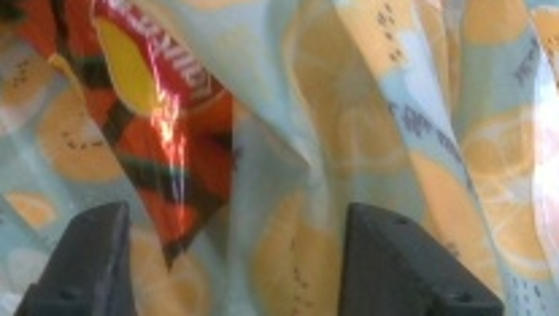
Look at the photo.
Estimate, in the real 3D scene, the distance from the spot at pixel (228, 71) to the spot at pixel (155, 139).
Around 1.2 inches
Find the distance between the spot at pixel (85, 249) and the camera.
Around 3.2 inches
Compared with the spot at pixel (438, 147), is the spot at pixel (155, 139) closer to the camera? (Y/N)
N
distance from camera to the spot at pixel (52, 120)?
Around 8.5 inches
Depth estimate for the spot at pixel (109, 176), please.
Around 8.1 inches
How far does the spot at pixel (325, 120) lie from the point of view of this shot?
Around 5.4 inches
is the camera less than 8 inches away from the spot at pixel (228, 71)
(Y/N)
Y
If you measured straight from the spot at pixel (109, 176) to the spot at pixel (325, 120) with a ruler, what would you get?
Around 4.0 inches
